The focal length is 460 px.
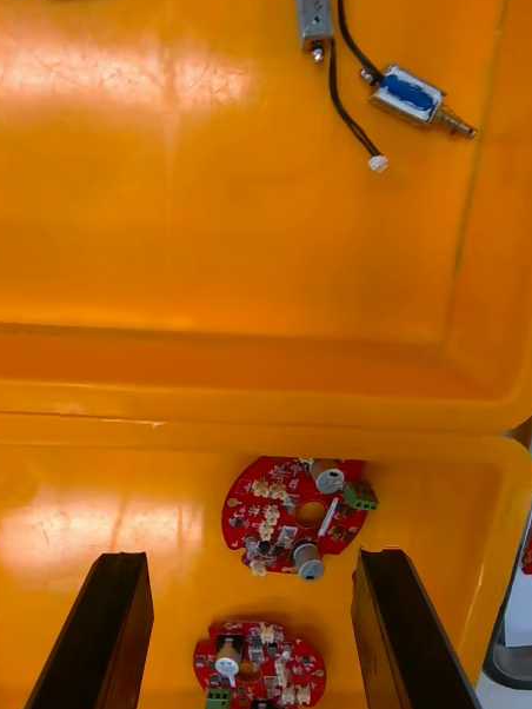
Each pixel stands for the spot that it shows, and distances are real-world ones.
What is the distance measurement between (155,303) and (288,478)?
123mm

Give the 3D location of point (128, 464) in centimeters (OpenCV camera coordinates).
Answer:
(-8.1, 6.5, 27.0)

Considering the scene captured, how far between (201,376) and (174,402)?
0.017m

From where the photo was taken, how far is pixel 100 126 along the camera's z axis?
215 millimetres

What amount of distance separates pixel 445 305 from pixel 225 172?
0.136 meters

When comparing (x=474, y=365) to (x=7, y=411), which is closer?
(x=7, y=411)

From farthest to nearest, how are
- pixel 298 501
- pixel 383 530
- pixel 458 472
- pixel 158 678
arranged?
pixel 158 678
pixel 383 530
pixel 298 501
pixel 458 472

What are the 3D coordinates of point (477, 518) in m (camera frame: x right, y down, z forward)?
(0.105, 0.082, 0.232)

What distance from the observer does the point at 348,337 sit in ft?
0.834

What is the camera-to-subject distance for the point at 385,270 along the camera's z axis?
0.244 meters

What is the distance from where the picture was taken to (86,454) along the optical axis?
26.7 cm

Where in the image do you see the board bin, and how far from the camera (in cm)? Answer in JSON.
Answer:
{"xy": [104, 536], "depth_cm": 28.4}

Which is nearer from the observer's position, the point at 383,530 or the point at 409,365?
the point at 409,365

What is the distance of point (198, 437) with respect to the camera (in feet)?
0.646

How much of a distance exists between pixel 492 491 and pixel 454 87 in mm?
193

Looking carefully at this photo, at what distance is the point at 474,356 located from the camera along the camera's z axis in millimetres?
228

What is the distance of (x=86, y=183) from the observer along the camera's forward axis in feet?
0.729

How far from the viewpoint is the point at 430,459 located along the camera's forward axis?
20.7cm
